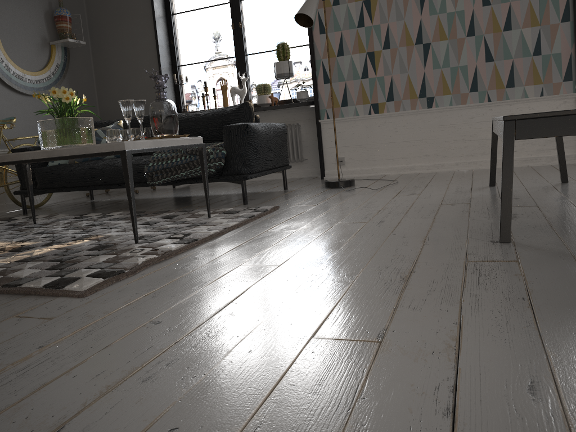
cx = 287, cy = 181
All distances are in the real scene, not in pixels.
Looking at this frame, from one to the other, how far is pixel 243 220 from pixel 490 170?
5.55 ft

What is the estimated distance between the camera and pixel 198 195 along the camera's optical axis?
4.59m

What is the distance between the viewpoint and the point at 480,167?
4.52 meters

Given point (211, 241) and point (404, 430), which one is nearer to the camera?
point (404, 430)

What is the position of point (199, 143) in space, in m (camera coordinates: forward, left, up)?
(2.93, 0.52, 0.23)

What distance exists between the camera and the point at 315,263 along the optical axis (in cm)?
178

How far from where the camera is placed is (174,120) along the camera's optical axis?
2.88 meters

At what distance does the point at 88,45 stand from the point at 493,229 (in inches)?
210

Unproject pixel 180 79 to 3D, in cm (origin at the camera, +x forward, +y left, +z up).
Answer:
(564, 121, 116)

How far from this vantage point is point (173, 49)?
5755 mm

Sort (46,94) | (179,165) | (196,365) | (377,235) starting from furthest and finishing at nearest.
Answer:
(179,165)
(46,94)
(377,235)
(196,365)

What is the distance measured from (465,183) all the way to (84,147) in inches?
101

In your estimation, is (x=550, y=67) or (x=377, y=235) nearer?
(x=377, y=235)

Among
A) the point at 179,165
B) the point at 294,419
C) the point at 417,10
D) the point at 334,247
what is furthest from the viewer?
the point at 417,10

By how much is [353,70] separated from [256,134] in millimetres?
1684

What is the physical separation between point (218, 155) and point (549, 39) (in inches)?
118

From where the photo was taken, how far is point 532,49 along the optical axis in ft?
14.1

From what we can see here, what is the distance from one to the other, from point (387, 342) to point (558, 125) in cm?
115

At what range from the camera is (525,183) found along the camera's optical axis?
3326 mm

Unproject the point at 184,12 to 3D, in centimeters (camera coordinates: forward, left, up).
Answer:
(568, 118, 194)

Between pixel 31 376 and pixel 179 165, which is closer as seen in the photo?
pixel 31 376

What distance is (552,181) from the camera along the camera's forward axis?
3293 millimetres

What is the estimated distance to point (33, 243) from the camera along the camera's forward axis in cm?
267
